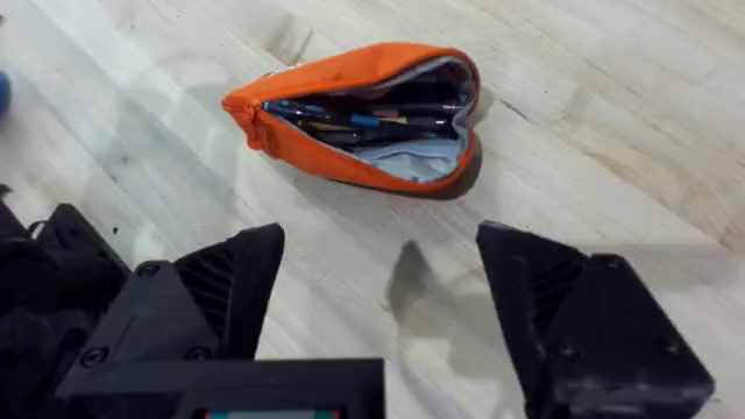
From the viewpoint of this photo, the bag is 14.1 in away.
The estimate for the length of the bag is 8.2 in.
